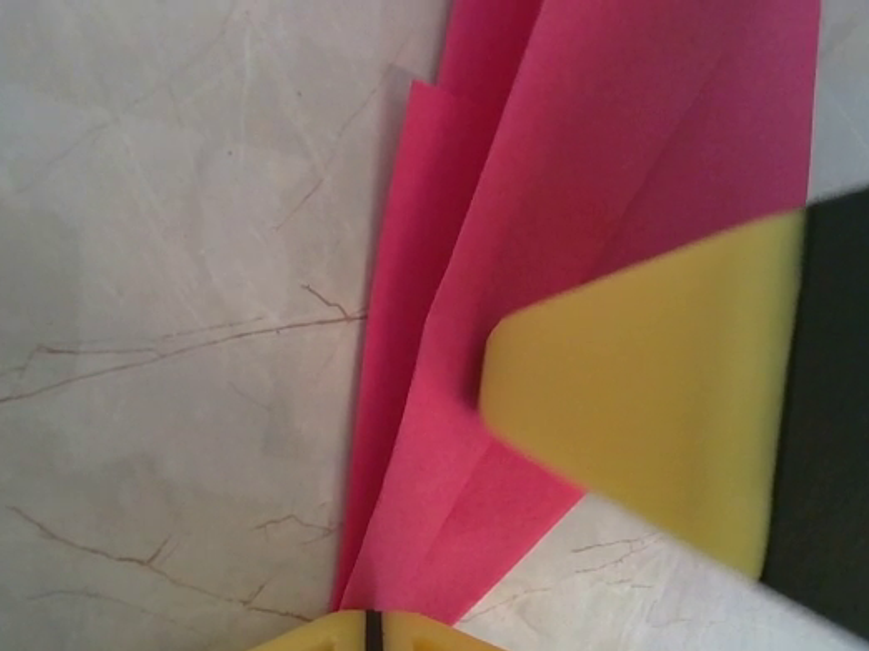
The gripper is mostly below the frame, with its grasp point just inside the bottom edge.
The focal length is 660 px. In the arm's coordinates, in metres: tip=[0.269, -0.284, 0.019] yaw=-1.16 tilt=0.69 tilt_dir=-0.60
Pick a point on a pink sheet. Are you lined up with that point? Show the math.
Pink sheet: pixel (591, 134)
Spot straight below the gripper: (362, 640)
Offset right in the picture ~ 0.040 m
Offset up in the picture ~ 0.076 m
Picture right, in the arm's axes = (cos(yaw), sin(yaw)) = (cos(-1.16), sin(-1.16)) = (0.399, -0.917)
Picture up, in the arm's axes = (-sin(yaw), cos(yaw)) = (0.917, 0.399)
Move = offset right * picture right + offset up * picture up = 0.040 * (0.399, -0.917) + 0.076 * (0.917, 0.399) = (0.086, -0.006) m
Target = tip + move = (0.269, -0.284) + (0.086, -0.006) = (0.355, -0.290) m
Distance to move = sqrt(0.086**2 + (-0.006)**2) = 0.086 m
Lined up (within 0.02 m)? 0.086 >= 0.02, so no
